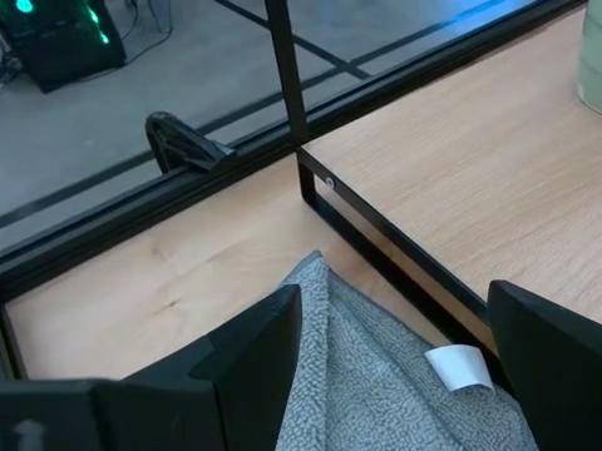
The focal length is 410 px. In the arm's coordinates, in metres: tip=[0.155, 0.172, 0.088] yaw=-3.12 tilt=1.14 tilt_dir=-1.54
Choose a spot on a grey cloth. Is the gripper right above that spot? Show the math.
Grey cloth: at (371, 401)
Spot straight below the gripper: (384, 414)
Error right in the picture: about -0.005 m
Error up in the picture: about 0.005 m
Picture right, in the arm's axes = (cos(yaw), sin(yaw)) = (cos(-3.12), sin(-3.12)) = (-1.000, -0.022)
Picture up, in the arm's axes = (-sin(yaw), cos(yaw)) = (0.022, -1.000)
Move = error right * picture right + error up * picture up = -0.005 * (-1.000, -0.022) + 0.005 * (0.022, -1.000) = (0.005, -0.005) m
New position = tip + move = (0.155, 0.172) + (0.005, -0.005) = (0.160, 0.167) m
Distance to move = sqrt(0.005^2 + (-0.005)^2) = 0.007 m
Lined up (within 0.02 m)? 0.007 < 0.02, so yes
